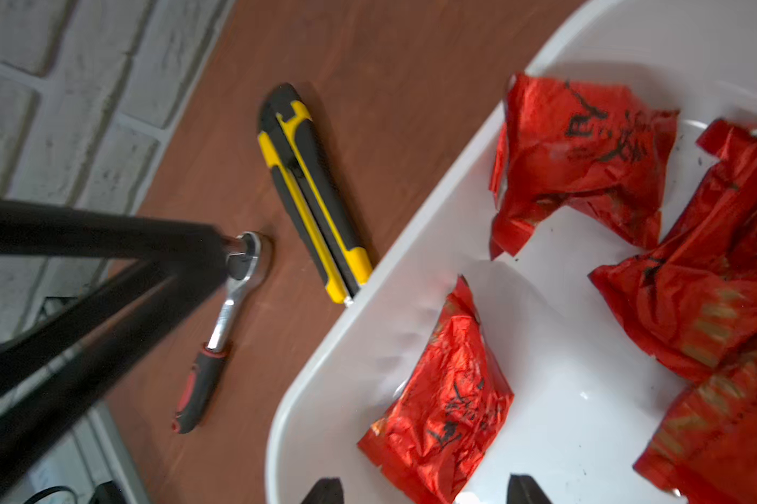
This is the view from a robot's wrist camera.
Question: Which direction, right or left, takes the gripper closer to the red tea bag at [693, 296]?
(A) right
(B) left
Answer: A

Question: In the displayed image, does the yellow-and-black utility knife at [291, 148] lie down or up relative to the red tea bag at [693, 296]?
(A) up
(B) down
Answer: A

Question: With the yellow-and-black utility knife at [291, 148] held fixed, is a leftward move what the gripper needs to line up with it?
(A) No
(B) Yes
Answer: B

Question: In comparison to the yellow-and-black utility knife at [291, 148], how is the red tea bag at [693, 296] placed relative to the camera: farther or closer?
(A) farther
(B) closer
Answer: B

